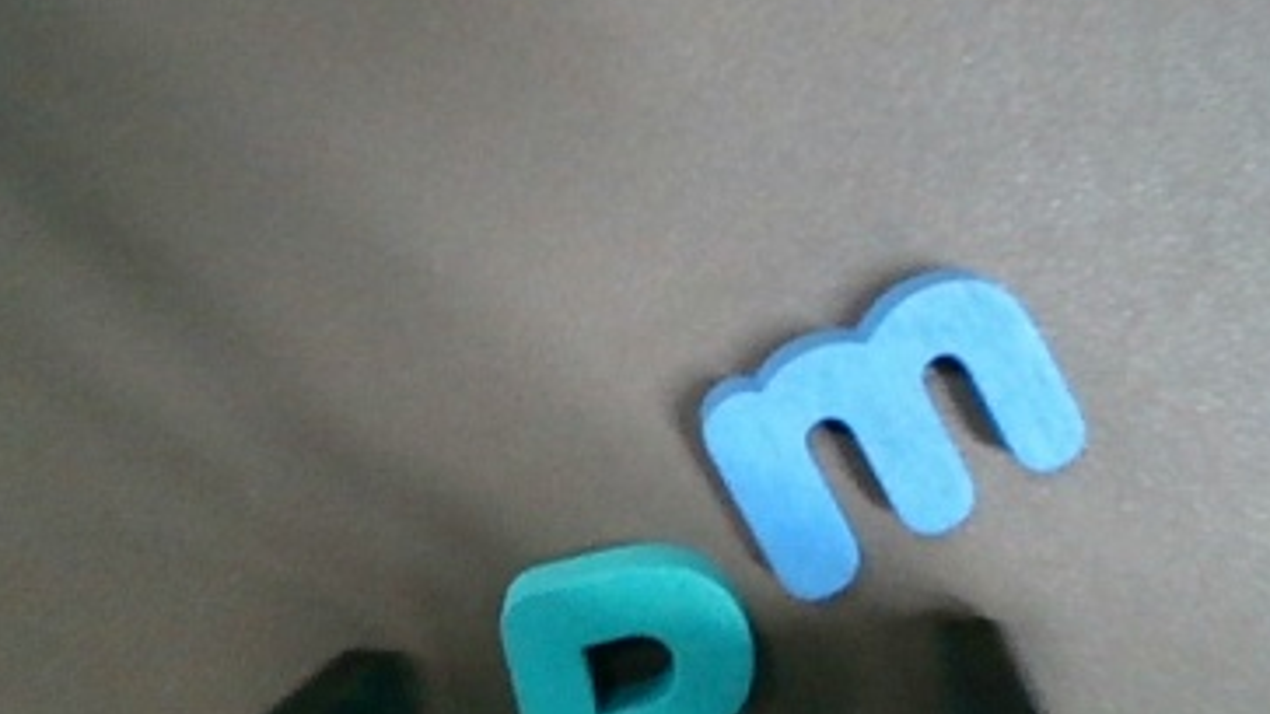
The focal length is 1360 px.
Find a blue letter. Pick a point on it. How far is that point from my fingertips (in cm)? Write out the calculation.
Where the fingertips would meet: at (666, 666), depth ≈ 16.4 cm
Blue letter: at (862, 379), depth ≈ 14.6 cm
Forward = object depth - fingertip depth = 14.6 - 16.4 = -1.8 cm
Right of the fingertips ≈ 2.2 cm
Down from the fingertips ≈ -3.8 cm
Total distance = sqrt(forward^2 + right^2 + down^2) = sqrt((-1.8)^2 + 2.2^2 + (-3.8)^2) = 4.7 cm
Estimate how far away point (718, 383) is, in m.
0.15
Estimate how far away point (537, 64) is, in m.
0.15
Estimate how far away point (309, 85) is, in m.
0.14
